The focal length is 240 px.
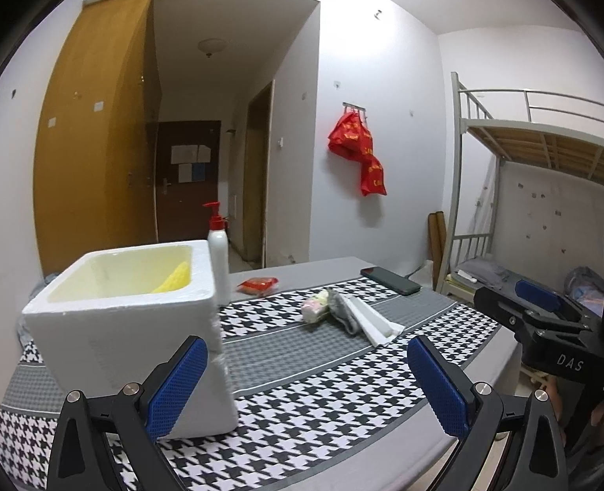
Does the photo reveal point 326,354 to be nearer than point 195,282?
No

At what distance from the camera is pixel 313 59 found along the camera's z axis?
4.408ft

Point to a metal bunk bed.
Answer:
[541, 150]

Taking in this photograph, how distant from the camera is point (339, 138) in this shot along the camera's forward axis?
1402mm

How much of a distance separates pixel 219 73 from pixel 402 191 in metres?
2.830

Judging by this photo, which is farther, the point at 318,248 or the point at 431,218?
the point at 431,218

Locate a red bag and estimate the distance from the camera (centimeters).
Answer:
(358,152), 148.6 centimeters

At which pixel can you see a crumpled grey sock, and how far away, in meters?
(340,313), 0.392 meters

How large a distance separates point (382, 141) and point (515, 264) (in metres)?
1.619

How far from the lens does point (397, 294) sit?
0.527m

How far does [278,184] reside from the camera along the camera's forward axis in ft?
6.477

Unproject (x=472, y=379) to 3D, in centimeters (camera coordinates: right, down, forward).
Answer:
(24.6, 18.5, 24.3)

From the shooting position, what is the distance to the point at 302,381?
270 millimetres

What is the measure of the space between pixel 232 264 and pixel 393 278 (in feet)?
8.405

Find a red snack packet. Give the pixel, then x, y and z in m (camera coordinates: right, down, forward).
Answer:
(258,285), at (-0.092, 0.083, 0.506)

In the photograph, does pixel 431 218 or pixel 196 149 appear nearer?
pixel 431 218

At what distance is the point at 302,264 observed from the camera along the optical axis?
2.321ft

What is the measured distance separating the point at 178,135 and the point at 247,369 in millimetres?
3918

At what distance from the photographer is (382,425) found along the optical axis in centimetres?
19.7

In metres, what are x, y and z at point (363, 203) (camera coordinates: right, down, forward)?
(0.454, -0.313, 1.734)

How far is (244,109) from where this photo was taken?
9.282ft

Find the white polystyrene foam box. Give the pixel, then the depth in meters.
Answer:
[124, 331], 0.124 meters
